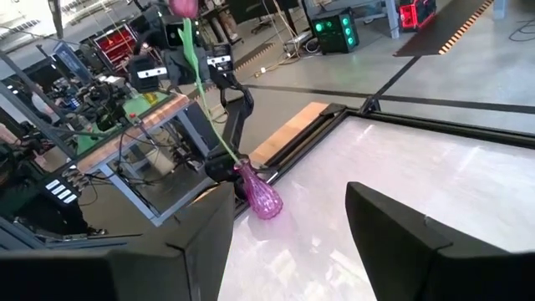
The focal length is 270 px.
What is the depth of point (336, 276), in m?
0.441
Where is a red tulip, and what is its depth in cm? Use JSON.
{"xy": [186, 12], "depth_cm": 48.2}
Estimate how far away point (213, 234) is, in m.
0.072
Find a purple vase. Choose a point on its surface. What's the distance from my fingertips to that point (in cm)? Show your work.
Where the fingertips would meet: at (292, 194), depth ≈ 10.9 cm
Purple vase: at (264, 200), depth ≈ 59.4 cm
Forward = object depth - fingertip depth = 59.4 - 10.9 = 48.5 cm
Right of the fingertips ≈ -1.5 cm
Down from the fingertips ≈ 9.6 cm
Straight-line distance = sqrt(forward^2 + right^2 + down^2) = sqrt(48.5^2 + (-1.5)^2 + 9.6^2) = 49.5 cm
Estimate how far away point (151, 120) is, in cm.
175.1
